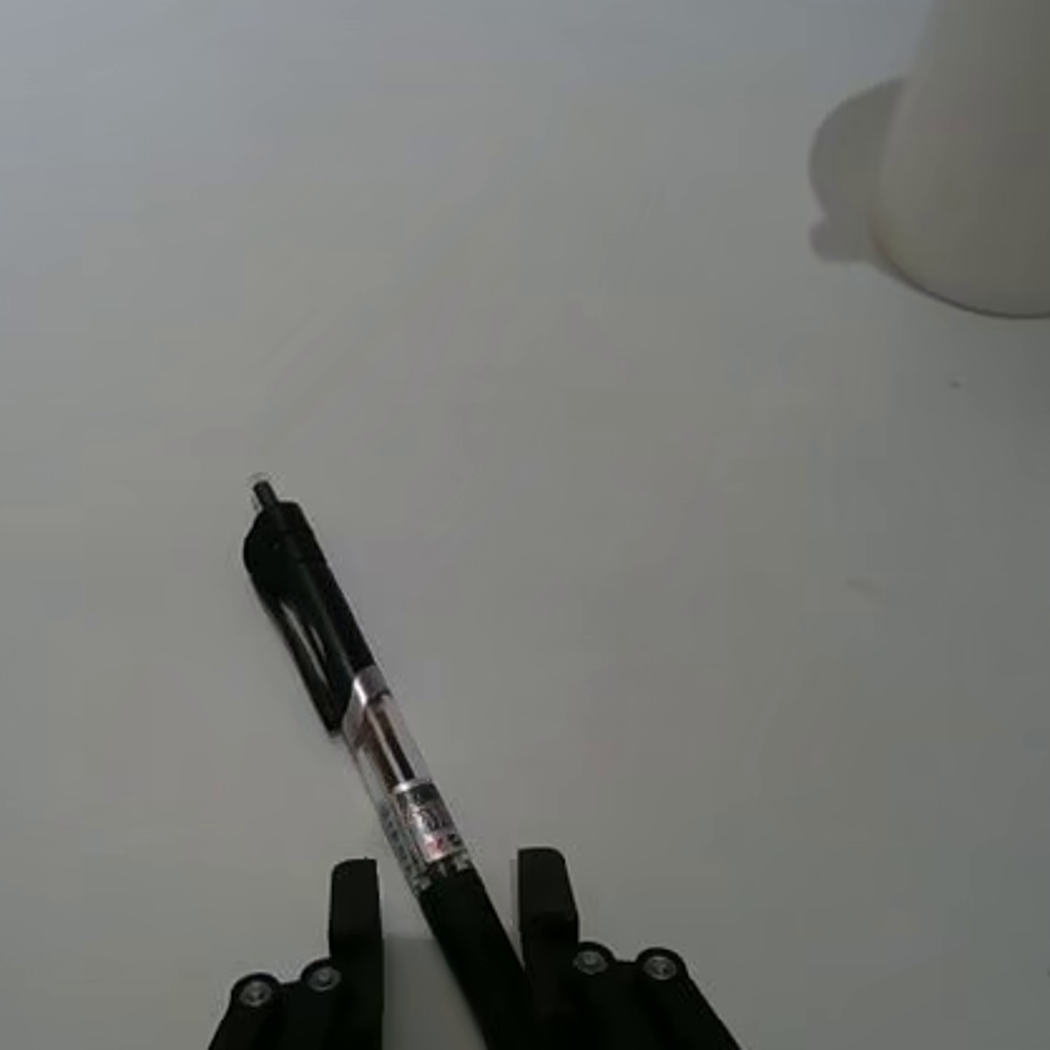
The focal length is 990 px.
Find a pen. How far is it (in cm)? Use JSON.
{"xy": [285, 558], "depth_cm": 19.5}
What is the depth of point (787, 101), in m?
0.281
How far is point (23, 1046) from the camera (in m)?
0.164
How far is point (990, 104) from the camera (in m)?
0.200
